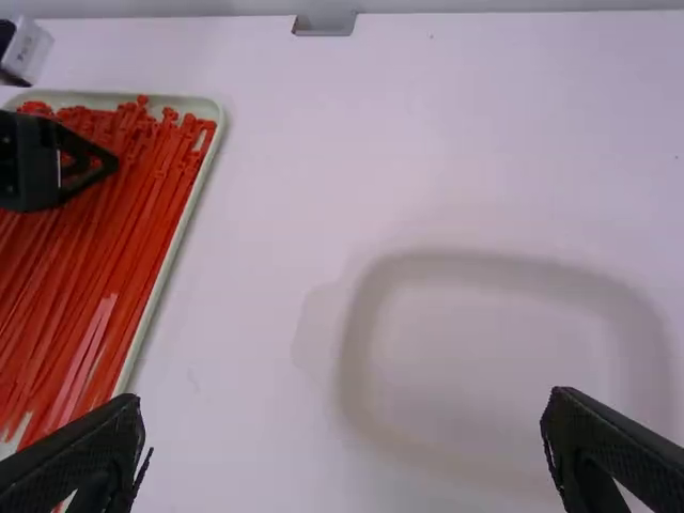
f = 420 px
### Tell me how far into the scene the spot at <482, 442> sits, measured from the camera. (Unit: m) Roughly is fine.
roughly 0.25 metres

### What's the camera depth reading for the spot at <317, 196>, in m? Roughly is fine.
roughly 0.35 metres

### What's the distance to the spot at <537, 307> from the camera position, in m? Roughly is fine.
roughly 0.28 metres

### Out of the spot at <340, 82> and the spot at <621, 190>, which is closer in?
the spot at <621, 190>

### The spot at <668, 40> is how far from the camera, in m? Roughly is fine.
roughly 0.35 metres

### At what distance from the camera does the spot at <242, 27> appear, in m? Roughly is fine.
roughly 0.45 metres

